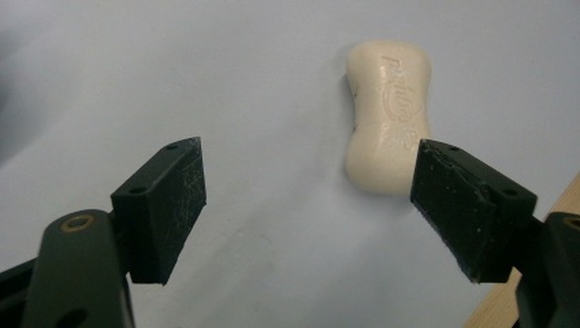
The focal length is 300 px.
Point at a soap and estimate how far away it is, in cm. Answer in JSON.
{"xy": [387, 64], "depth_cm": 16.4}
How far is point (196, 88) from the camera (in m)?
0.19
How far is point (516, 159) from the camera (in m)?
0.19
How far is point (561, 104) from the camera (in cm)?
20.2
